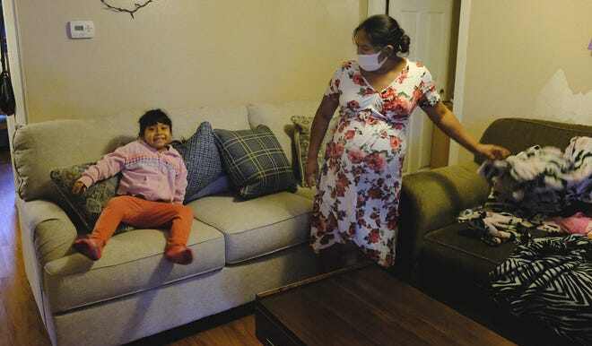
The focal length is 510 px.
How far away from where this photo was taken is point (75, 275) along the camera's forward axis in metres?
1.86

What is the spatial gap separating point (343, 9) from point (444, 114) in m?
1.75

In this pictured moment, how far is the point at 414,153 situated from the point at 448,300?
2.36 m

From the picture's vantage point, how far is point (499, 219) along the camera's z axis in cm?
222

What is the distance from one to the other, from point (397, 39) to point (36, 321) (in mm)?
2038

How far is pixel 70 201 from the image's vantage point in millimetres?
2133

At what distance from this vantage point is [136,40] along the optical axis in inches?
114

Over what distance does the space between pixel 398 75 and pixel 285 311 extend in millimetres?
1069

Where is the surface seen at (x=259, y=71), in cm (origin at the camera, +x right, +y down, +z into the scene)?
(-24, -67, 338)

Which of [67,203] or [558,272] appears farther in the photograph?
[67,203]

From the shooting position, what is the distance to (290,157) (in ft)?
9.64

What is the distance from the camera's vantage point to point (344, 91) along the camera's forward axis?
2.17m

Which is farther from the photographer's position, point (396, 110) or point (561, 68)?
point (561, 68)

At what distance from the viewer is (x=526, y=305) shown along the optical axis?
183cm

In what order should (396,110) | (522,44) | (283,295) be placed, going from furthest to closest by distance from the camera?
(522,44), (396,110), (283,295)

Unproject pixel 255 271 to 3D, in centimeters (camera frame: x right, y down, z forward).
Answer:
(-19, 45, 235)

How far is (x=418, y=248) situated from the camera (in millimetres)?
2258

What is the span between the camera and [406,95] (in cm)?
211

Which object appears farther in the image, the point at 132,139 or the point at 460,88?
the point at 460,88

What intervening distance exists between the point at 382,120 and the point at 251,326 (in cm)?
110

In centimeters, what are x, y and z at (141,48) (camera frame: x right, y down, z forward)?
(-88, -71, 291)

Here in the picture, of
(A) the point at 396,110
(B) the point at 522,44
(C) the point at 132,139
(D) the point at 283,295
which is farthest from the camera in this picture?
(B) the point at 522,44

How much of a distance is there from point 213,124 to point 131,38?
0.69m
